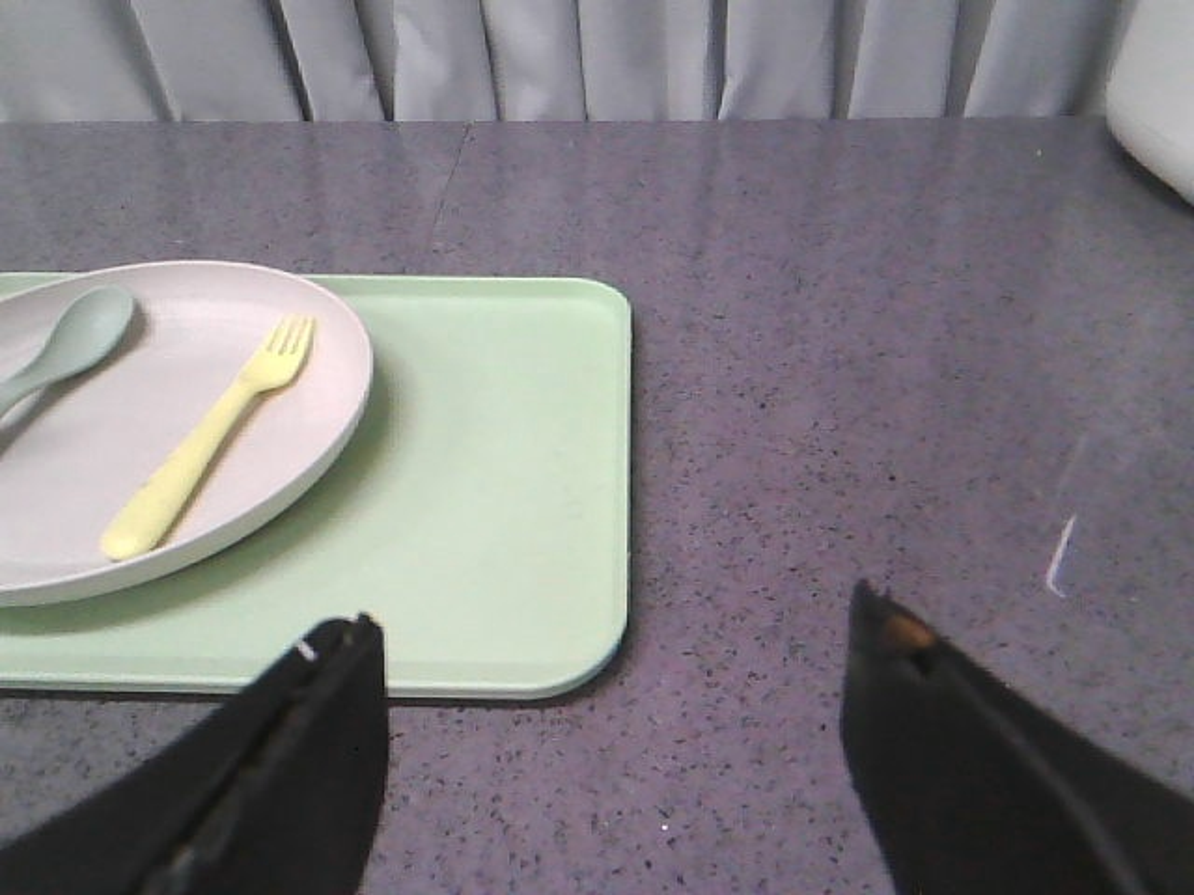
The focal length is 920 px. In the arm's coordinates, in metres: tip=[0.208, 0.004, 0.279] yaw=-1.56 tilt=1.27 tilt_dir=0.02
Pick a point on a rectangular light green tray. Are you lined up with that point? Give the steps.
Rectangular light green tray: at (467, 521)
Spot straight below the gripper: below the picture
Error right in the picture ≈ -0.064 m
Error up in the picture ≈ 0.201 m
Picture right, in the arm's axes = (cos(yaw), sin(yaw)) = (cos(-1.56), sin(-1.56)) = (0.011, -1.000)
Picture up, in the arm's axes = (-sin(yaw), cos(yaw)) = (1.000, 0.011)
Move = error right * picture right + error up * picture up = -0.064 * (0.011, -1.000) + 0.201 * (1.000, 0.011) = (0.200, 0.066) m
New position = tip + move = (0.208, 0.004) + (0.200, 0.066) = (0.408, 0.070) m
Distance to move = sqrt(0.200^2 + 0.066^2) = 0.211 m
Lined up (within 0.02 m)? 0.211 >= 0.02, so no
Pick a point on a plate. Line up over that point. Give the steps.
Plate: at (81, 442)
Spot straight below the gripper: below the picture
Error right in the picture ≈ -0.241 m
Error up in the picture ≈ 0.251 m
Picture right, in the arm's axes = (cos(yaw), sin(yaw)) = (cos(-1.56), sin(-1.56)) = (0.011, -1.000)
Picture up, in the arm's axes = (-sin(yaw), cos(yaw)) = (1.000, 0.011)
Move = error right * picture right + error up * picture up = -0.241 * (0.011, -1.000) + 0.251 * (1.000, 0.011) = (0.248, 0.244) m
New position = tip + move = (0.208, 0.004) + (0.248, 0.244) = (0.456, 0.248) m
Distance to move = sqrt(0.248^2 + 0.244^2) = 0.348 m
Already lined up (within 0.02 m)? 0.348 >= 0.02, so no
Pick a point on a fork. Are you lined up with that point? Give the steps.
Fork: at (152, 511)
Spot straight below the gripper: below the picture
Error right in the picture ≈ -0.190 m
Error up in the picture ≈ 0.200 m
Picture right, in the arm's axes = (cos(yaw), sin(yaw)) = (cos(-1.56), sin(-1.56)) = (0.011, -1.000)
Picture up, in the arm's axes = (-sin(yaw), cos(yaw)) = (1.000, 0.011)
Move = error right * picture right + error up * picture up = -0.190 * (0.011, -1.000) + 0.200 * (1.000, 0.011) = (0.198, 0.192) m
New position = tip + move = (0.208, 0.004) + (0.198, 0.192) = (0.406, 0.196) m
Distance to move = sqrt(0.198^2 + 0.192^2) = 0.276 m
Lined up (within 0.02 m)? 0.276 >= 0.02, so no
